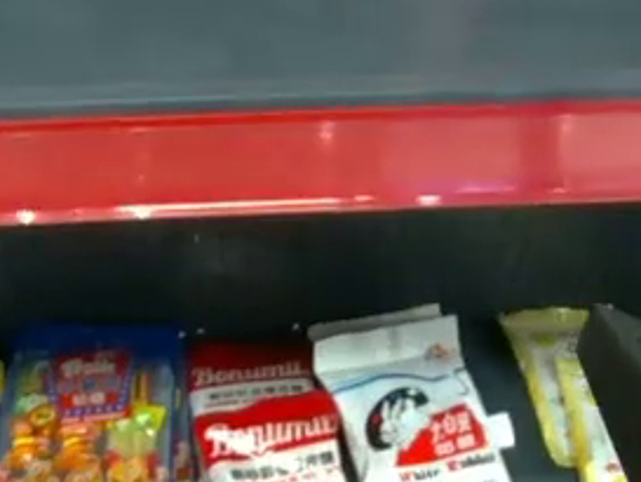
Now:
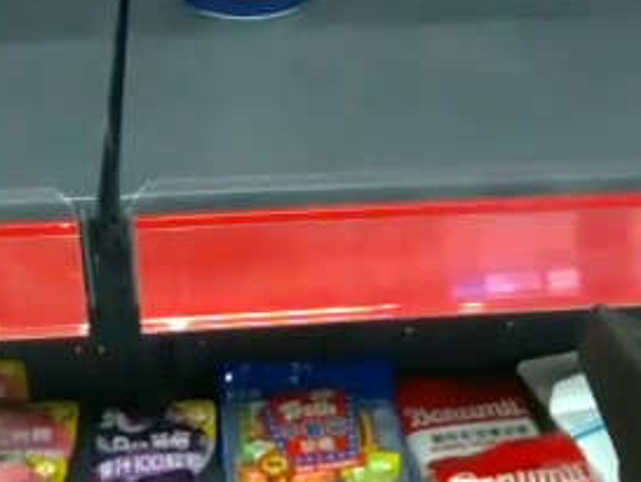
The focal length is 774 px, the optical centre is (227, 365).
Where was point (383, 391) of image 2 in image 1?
[170, 352]
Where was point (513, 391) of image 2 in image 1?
[300, 354]
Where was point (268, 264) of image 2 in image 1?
out of view
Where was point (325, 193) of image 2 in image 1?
out of view
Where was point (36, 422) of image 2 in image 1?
out of view
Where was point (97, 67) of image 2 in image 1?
out of view
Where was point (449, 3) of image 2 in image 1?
out of view
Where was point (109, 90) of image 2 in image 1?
out of view
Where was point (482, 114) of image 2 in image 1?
out of view
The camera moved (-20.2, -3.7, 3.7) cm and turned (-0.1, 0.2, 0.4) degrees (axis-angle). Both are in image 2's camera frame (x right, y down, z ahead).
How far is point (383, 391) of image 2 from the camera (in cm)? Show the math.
Match in image 1: (170, 352)
Lens distortion: small
With the camera's turn undone = (170, 352) rotated by (0.1, -0.2, -0.4) degrees = (167, 351)
Parallax in x = 167 - 383 = -216 px
Pixels from centre = 167 - 227 = -60 px
Depth = (focal length · move right - pixels from centre · move ahead) / parallax = (774 · (-20.2) - (-60) · 3.7) / (-216) = (-15634.8 - (-222)) / (-216) = -15412.8 / (-216) = 71.4 cm
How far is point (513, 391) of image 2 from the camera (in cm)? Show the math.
Match in image 1: (300, 354)
Lens distortion: small
With the camera's turn undone = (300, 354) rotated by (0.1, -0.2, -0.4) degrees = (297, 352)
Parallax in x = 297 - 513 = -216 px
Pixels from centre = 297 - 227 = 70 px
Depth = (focal length · move right - pixels from centre · move ahead) / parallax = (774 · (-20.2) - 70 · 3.7) / (-216) = (-15634.8 - 259) / (-216) = -15893.8 / (-216) = 73.6 cm
